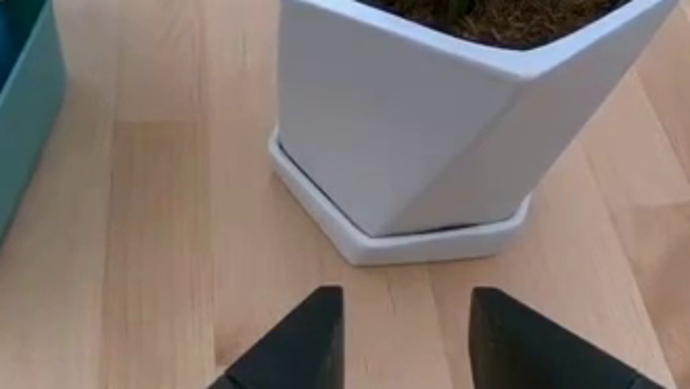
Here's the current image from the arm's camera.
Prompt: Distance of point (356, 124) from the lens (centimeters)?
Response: 23.4 centimeters.

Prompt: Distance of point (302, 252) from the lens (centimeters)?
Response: 30.5 centimeters.

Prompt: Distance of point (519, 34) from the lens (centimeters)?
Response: 21.6 centimeters.

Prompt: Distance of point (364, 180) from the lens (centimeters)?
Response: 26.0 centimeters.

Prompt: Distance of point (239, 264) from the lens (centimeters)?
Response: 30.0 centimeters.

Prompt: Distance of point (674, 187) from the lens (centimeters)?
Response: 33.4 centimeters.

